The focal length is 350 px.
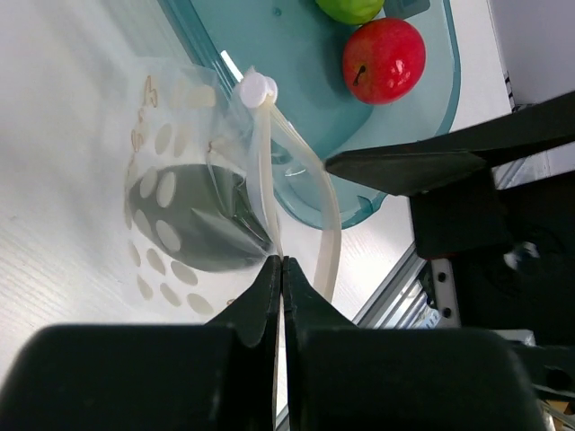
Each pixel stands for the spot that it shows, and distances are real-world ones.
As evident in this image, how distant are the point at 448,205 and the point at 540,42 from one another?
55.8 centimetres

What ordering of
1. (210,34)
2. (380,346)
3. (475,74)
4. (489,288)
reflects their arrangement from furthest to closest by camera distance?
1. (475,74)
2. (210,34)
3. (489,288)
4. (380,346)

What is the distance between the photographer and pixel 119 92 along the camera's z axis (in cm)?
26.4

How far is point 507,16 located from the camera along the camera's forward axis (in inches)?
20.85

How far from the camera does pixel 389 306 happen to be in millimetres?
506

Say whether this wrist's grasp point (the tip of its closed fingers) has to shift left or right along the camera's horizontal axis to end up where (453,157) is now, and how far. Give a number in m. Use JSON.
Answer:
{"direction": "right", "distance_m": 0.080}

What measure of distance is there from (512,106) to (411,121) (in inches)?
13.82

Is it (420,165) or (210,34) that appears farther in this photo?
(210,34)

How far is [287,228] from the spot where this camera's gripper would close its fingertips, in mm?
229

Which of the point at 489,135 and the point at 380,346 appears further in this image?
the point at 489,135

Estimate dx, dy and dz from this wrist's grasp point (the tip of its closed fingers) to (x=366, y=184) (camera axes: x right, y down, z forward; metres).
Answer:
(0.044, -0.038, 0.042)

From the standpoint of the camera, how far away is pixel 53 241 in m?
0.26

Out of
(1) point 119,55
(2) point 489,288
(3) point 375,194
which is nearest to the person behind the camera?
(2) point 489,288

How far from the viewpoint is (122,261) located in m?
0.29

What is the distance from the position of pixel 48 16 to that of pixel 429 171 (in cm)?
26.3

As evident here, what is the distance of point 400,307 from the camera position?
20.47 inches

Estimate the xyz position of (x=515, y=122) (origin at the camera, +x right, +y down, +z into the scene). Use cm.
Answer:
(10.5, -4.5, 16.1)

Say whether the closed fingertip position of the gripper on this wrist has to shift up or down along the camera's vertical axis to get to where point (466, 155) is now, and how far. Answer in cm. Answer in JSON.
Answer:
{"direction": "up", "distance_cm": 4.9}

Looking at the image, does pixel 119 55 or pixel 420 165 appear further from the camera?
pixel 119 55

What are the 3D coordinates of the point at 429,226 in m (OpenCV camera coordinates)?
(0.082, 0.005, 0.204)

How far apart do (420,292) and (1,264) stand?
50.8cm

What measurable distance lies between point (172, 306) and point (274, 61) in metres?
0.25

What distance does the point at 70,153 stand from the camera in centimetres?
25.4

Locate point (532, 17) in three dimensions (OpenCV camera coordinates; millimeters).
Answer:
(381, -315, 542)

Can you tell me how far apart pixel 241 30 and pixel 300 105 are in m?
0.09

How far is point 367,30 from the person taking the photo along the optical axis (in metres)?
0.33

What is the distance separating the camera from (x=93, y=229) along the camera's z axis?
0.27 metres
